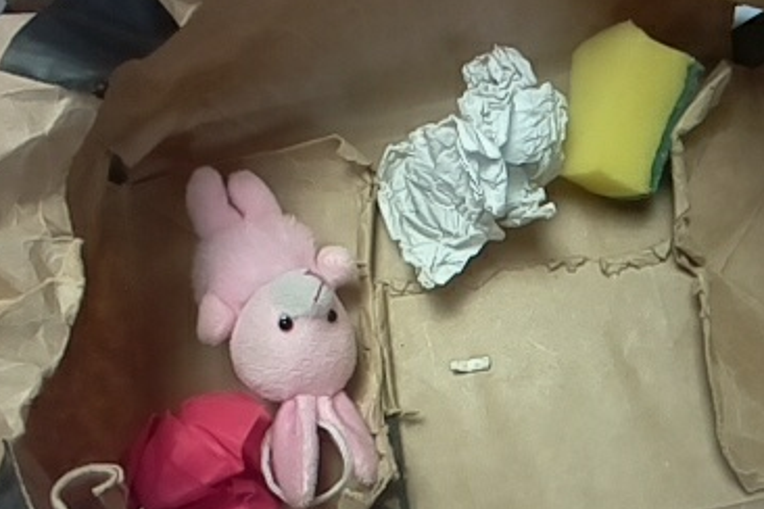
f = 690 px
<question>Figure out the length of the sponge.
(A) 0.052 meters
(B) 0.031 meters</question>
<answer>(A) 0.052 meters</answer>
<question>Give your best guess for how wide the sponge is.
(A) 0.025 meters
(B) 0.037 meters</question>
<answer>(B) 0.037 meters</answer>
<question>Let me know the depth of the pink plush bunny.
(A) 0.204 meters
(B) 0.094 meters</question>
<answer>(A) 0.204 meters</answer>
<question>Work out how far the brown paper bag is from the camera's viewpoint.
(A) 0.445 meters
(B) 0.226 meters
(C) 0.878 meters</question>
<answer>(B) 0.226 meters</answer>
